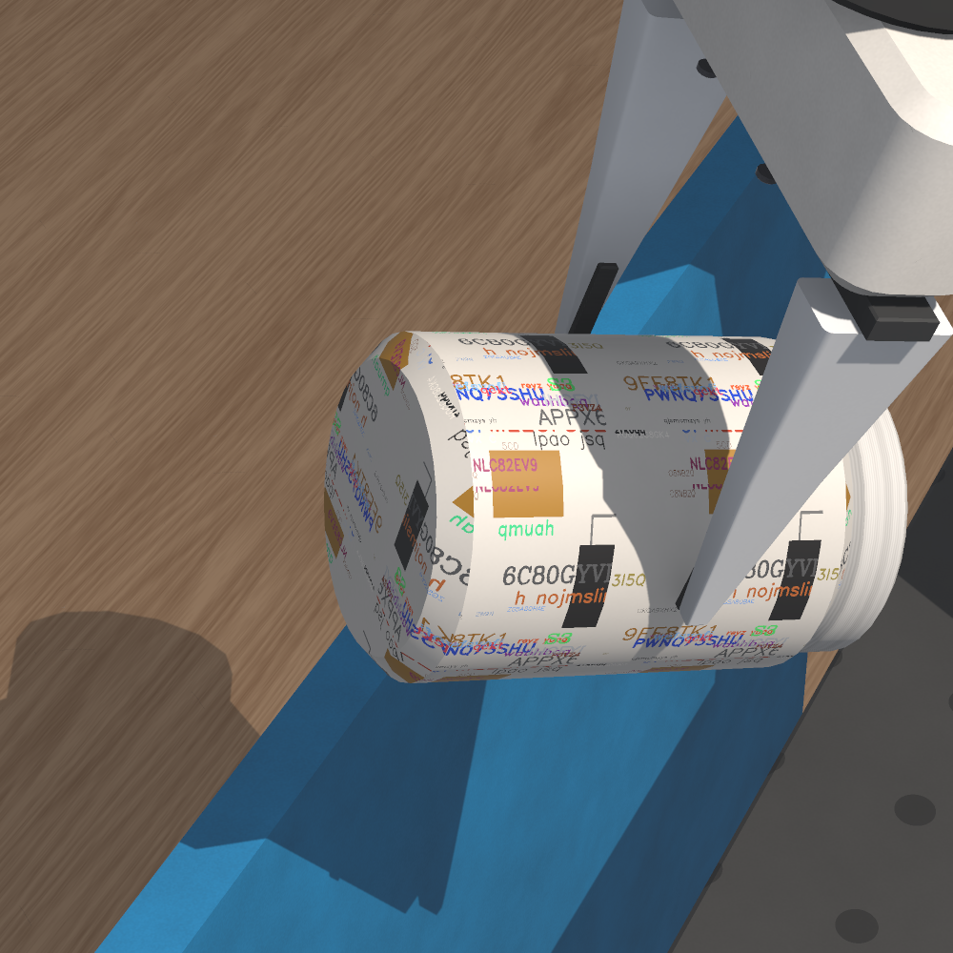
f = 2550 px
Depth of the jar at <582, 510> from the viewer? -> 0.55 m
Which lies at a shorter distance from the camera: point <295, 181> or point <821, 196>? -> point <821, 196>
Depth estimate for point <125, 483>, please. -> 2.13 m
Work out how far point <171, 803> is from the camera's viewpoint. -> 1.87 m
